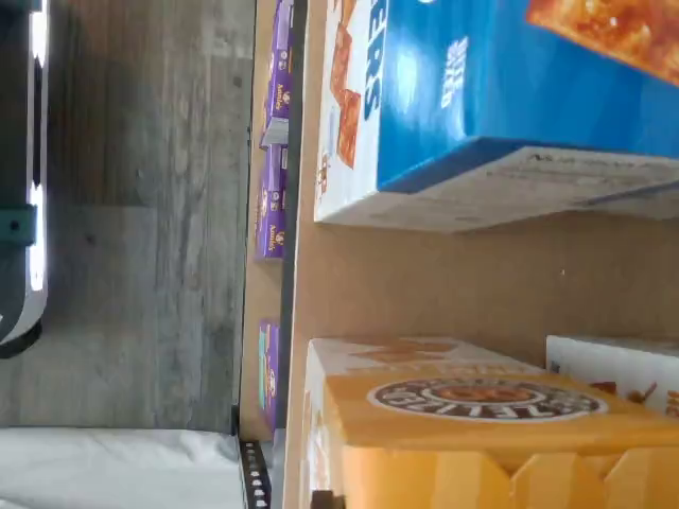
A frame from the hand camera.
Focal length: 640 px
point x=262, y=145 depth beyond point x=368, y=242 (cm) = 61.9
point x=336, y=222 or point x=168, y=162 farther away = point x=168, y=162
farther from viewpoint point x=491, y=348 vs point x=237, y=364 = point x=237, y=364
lens-to-point x=415, y=321 distance (cm) = 33.4
